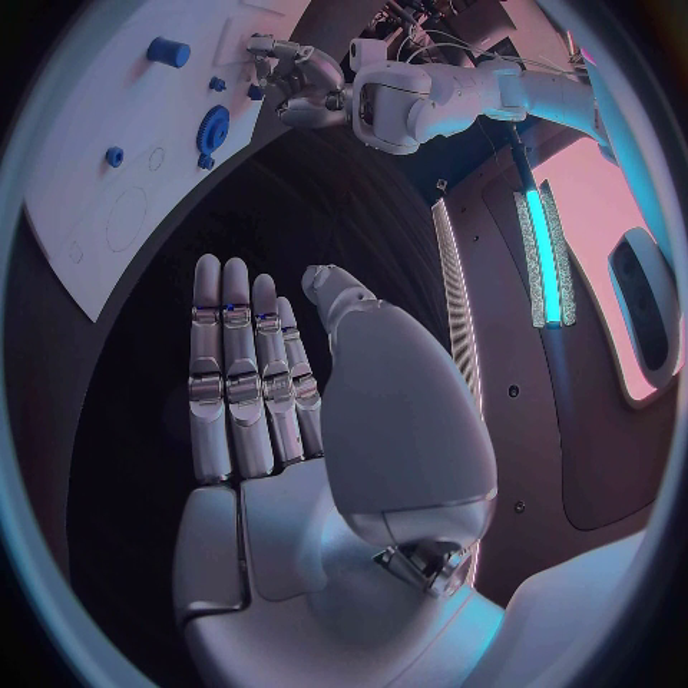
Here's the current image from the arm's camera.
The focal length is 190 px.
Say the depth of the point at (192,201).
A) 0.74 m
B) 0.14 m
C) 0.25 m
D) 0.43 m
C
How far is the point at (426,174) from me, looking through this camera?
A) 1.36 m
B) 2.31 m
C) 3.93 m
B
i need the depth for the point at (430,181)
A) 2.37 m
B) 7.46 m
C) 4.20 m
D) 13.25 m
A
